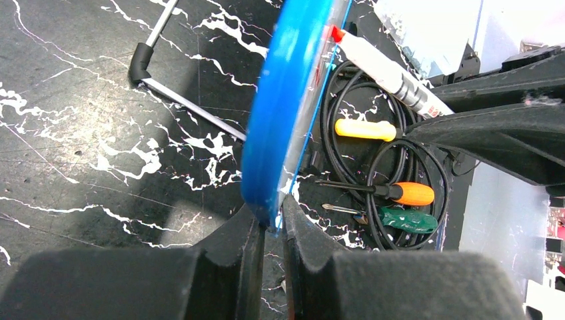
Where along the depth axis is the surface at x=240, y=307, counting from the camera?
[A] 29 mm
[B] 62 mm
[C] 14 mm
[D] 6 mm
[B] 62 mm
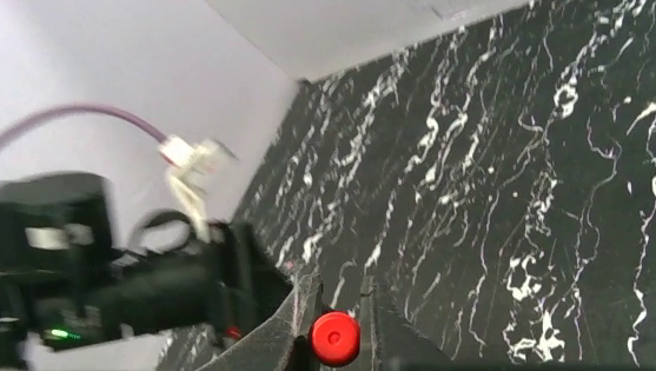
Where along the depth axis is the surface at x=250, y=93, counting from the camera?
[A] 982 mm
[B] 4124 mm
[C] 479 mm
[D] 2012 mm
[A] 982 mm
